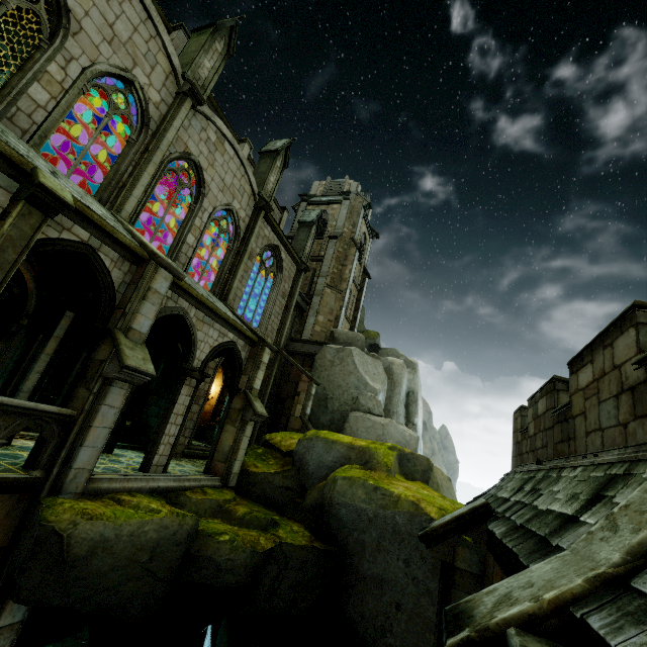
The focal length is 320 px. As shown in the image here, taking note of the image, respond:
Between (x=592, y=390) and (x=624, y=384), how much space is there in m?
1.03

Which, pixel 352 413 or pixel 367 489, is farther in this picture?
pixel 352 413

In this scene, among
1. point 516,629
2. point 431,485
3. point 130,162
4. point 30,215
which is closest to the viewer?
point 516,629

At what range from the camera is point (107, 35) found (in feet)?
32.6

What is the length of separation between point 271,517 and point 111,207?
11211 millimetres

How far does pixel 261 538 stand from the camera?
8773 mm

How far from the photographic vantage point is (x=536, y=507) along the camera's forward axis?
4965mm

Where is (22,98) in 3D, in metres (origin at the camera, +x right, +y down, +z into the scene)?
(-7.66, -5.73, 8.24)

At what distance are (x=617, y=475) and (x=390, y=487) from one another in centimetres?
731

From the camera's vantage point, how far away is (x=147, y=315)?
826cm

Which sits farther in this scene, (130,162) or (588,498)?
(130,162)

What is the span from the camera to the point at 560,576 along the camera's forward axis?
240 centimetres

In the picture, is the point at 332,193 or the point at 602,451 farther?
the point at 332,193

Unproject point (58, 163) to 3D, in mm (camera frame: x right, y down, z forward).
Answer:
(-16368, -9883, 19953)

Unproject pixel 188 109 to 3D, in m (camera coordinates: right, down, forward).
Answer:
(-5.16, -8.17, 12.37)

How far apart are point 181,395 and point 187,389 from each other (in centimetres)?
28

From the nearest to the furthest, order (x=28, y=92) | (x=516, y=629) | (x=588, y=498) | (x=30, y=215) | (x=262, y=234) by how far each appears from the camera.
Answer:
(x=516, y=629) → (x=588, y=498) → (x=30, y=215) → (x=28, y=92) → (x=262, y=234)

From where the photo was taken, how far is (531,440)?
29.0 feet

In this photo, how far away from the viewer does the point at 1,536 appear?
6.12 metres

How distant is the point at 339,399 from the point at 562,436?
1396 centimetres

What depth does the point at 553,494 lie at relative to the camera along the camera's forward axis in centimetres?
486

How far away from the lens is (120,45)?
10.3 meters

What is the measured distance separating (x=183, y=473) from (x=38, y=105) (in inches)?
448
